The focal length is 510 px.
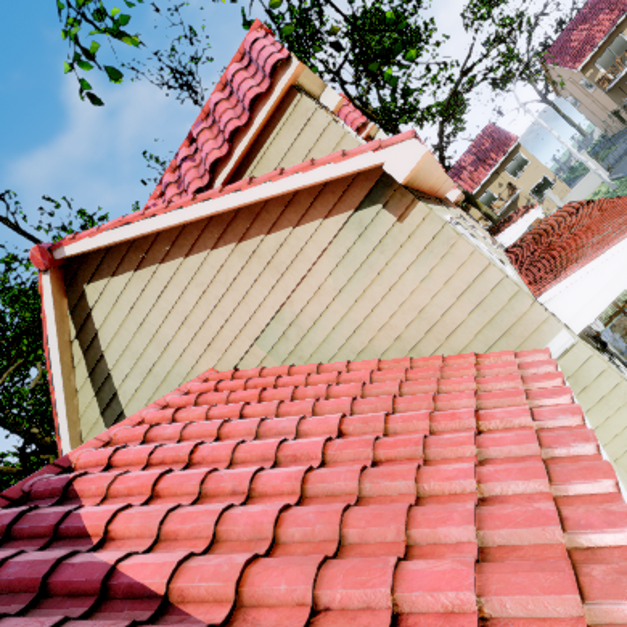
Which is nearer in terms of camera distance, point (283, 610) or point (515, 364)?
point (283, 610)

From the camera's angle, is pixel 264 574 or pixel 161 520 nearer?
pixel 264 574

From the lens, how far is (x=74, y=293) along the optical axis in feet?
27.1

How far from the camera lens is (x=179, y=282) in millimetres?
7708

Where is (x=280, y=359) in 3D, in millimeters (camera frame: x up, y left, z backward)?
(-680, 446, -7473)

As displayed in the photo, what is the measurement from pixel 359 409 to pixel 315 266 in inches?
97.5

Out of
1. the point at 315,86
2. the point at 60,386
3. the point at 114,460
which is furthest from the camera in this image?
the point at 315,86

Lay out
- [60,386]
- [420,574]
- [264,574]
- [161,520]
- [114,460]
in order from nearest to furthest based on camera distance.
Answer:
1. [420,574]
2. [264,574]
3. [161,520]
4. [114,460]
5. [60,386]

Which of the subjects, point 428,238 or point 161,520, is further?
point 428,238

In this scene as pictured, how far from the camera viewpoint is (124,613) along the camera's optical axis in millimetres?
2781

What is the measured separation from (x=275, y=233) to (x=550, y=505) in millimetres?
5158

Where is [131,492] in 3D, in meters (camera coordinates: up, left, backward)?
(-1.44, 1.44, -4.18)

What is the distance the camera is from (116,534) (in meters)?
3.59

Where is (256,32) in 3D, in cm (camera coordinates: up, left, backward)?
(406, 78, -802)

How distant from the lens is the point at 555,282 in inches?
245

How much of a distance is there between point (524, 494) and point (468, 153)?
171 ft

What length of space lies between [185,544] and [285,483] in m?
0.80

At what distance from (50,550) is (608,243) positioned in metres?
6.51

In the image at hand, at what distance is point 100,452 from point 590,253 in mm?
6039

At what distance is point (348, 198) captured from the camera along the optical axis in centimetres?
675

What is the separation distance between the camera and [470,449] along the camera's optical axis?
12.7 feet

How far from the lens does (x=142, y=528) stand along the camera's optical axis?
3.54 m

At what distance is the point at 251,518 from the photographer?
3.36 m
